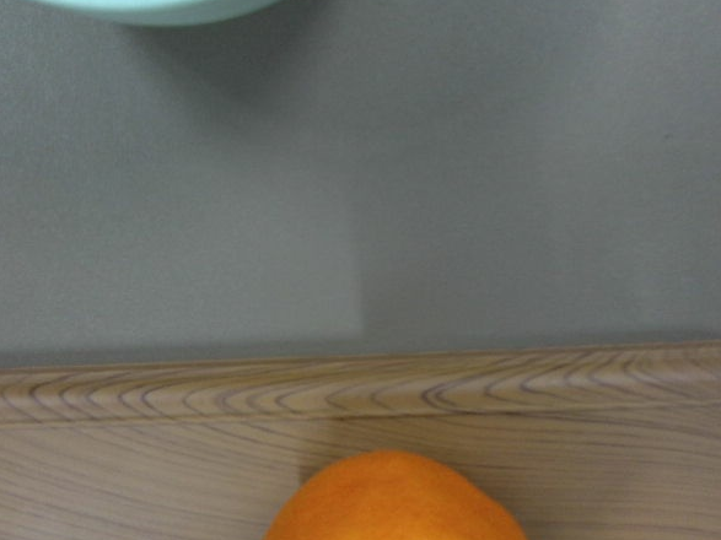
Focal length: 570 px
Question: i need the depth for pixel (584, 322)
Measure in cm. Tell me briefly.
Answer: In this image, the depth of pixel (584, 322) is roughly 18.1cm.

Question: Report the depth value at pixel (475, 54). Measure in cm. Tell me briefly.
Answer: The estimated depth of pixel (475, 54) from the camera is 18.0cm.

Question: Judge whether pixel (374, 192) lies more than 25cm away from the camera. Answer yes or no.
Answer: no

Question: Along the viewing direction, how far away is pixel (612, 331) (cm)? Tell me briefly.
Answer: The distance between the lens and pixel (612, 331) is 18.1cm.

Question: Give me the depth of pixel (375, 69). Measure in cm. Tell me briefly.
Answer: The z-distance from the camera to pixel (375, 69) is 18.1cm.

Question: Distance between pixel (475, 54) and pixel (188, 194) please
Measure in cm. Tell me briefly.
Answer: Taking depth into account, pixel (475, 54) and pixel (188, 194) are 10.1cm apart.

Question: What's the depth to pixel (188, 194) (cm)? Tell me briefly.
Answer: Measured from the camera, pixel (188, 194) is 18.4cm away.

